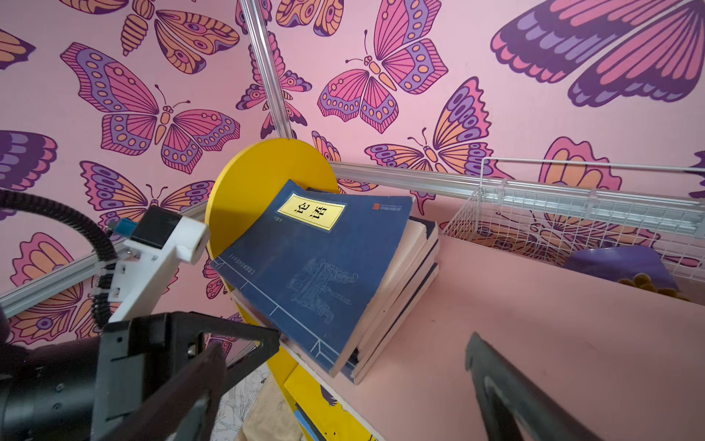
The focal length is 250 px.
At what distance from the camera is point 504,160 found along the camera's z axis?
394mm

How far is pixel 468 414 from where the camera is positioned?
0.500ft

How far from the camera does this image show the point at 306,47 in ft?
1.807

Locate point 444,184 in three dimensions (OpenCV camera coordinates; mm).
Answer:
(174, -50, 441)

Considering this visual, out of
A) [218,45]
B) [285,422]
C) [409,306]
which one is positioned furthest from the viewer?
[218,45]

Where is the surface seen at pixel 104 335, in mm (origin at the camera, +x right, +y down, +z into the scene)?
(-136, 64, 140)

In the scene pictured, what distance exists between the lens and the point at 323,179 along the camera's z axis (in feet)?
1.189

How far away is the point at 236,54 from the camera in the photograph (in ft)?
1.960

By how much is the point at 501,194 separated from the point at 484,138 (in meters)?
0.091

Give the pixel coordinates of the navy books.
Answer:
(305,267)

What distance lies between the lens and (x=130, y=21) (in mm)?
459

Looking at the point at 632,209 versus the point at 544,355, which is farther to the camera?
the point at 632,209

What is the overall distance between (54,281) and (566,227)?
2.774ft

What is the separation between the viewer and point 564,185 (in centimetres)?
35.7

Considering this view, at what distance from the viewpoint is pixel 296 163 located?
12.73 inches

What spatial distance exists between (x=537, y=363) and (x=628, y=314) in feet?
0.275

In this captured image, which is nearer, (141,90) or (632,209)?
(632,209)

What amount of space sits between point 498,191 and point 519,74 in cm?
15.1

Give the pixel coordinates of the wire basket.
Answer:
(534, 229)
